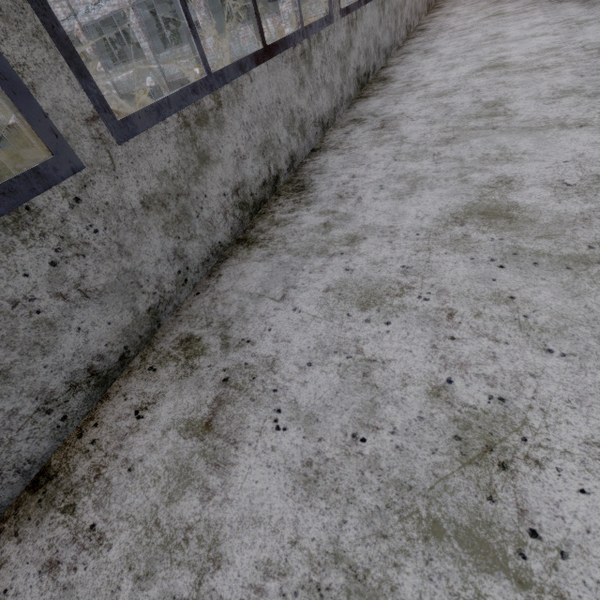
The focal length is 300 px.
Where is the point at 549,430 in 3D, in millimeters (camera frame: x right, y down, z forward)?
(748, 391, 898)

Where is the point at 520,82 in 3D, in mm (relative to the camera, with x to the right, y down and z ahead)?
(2122, -2086, 2883)

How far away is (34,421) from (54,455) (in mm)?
185

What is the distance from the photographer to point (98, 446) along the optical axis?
1225mm

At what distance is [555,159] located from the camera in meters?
1.86

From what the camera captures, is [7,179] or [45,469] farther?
[45,469]

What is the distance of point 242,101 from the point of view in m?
2.00

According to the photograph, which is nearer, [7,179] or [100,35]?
[7,179]

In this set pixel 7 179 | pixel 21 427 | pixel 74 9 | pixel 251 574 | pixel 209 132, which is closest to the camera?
pixel 251 574

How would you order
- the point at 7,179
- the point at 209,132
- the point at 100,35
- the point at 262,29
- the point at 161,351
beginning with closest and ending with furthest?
the point at 7,179 < the point at 161,351 < the point at 209,132 < the point at 262,29 < the point at 100,35

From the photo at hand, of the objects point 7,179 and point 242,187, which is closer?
point 7,179

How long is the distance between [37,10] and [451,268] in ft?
6.16

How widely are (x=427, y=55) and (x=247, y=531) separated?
607cm

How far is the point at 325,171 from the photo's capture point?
100 inches

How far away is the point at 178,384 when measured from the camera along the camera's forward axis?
1.35 metres

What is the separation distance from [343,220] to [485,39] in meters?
4.74

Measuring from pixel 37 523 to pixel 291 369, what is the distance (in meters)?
1.05

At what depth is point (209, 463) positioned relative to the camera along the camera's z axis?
1.07 m

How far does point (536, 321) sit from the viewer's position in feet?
3.77

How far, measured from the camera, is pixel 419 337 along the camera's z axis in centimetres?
122

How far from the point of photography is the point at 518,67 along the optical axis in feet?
10.5

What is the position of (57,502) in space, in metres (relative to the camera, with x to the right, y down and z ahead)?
(-0.89, 0.74, 1.11)

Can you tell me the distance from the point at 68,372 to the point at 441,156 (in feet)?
8.68
